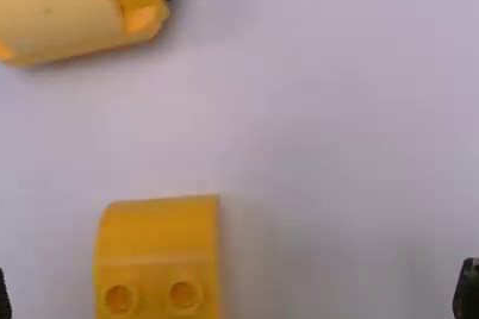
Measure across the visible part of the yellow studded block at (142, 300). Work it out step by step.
True size ≈ 2.9 cm
Opposite edges: (97, 303), (220, 297)
Apparent size = sqrt((220 - 97)^2 + (303 - 297)^2) = 123 px
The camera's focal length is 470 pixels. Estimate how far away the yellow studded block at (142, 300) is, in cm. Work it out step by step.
Depth = focal length * true size / apparent size = 470 * 2.9 / 123 = 11.1 cm
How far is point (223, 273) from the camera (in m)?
0.13
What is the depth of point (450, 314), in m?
0.13
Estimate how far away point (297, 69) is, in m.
0.14
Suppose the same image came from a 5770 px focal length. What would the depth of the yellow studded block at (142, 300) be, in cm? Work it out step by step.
Depth = focal length * true size / apparent size = 5770 * 2.9 / 123 = 136.0 cm
